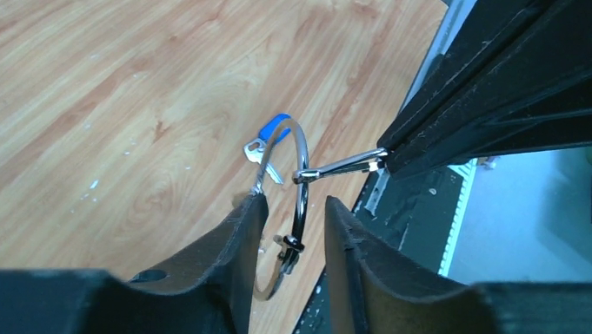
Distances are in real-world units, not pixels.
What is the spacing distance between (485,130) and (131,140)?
302mm

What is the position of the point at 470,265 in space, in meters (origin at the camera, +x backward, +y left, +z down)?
(-0.438, -0.203, 0.114)

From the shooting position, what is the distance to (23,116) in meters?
0.308

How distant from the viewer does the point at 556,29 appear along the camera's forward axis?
0.272 ft

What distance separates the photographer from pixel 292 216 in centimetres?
37.4

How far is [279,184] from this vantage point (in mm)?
381

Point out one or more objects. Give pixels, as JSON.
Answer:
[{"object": "thin silver keyring", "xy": [302, 175]}]

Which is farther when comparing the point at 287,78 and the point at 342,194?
the point at 287,78

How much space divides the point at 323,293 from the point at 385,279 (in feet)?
0.976

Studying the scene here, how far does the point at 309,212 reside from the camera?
383mm

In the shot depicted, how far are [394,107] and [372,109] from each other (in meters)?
0.037

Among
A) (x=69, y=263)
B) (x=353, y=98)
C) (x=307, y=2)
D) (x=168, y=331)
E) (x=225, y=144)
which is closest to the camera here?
(x=168, y=331)

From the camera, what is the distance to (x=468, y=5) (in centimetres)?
67.1

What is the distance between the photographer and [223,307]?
0.234 ft

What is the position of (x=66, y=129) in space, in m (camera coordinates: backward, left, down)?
(-0.318, 0.197, -0.032)

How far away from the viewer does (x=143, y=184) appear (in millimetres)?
327

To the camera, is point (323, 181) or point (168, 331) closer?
point (168, 331)

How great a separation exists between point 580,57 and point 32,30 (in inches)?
16.14
